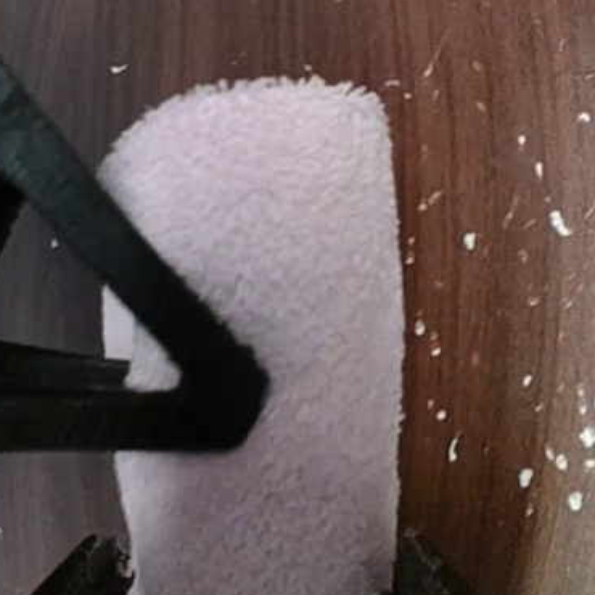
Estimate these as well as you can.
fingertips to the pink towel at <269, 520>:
0.4 in.
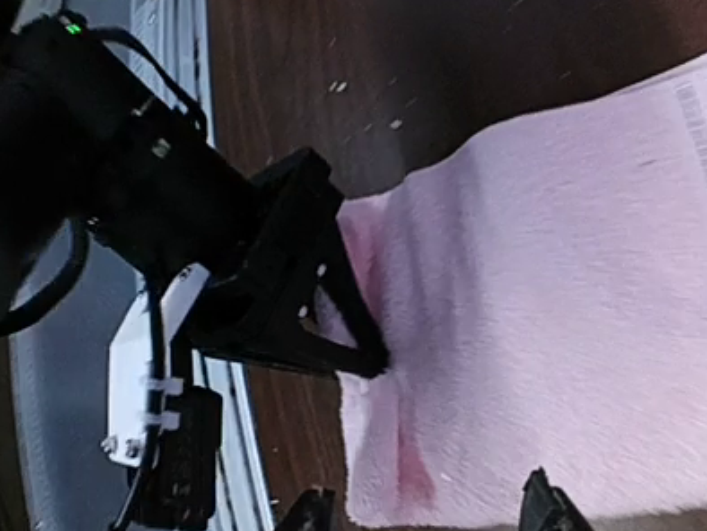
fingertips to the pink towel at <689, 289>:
6.1 in.
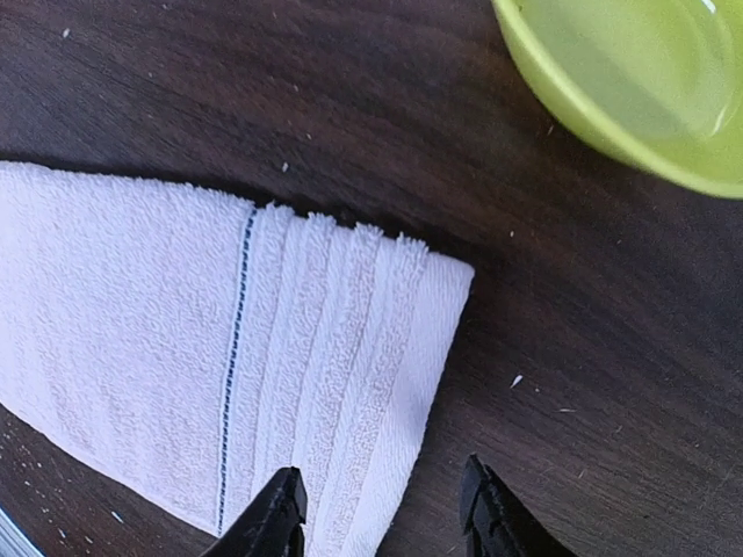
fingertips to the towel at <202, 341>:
3.4 in.
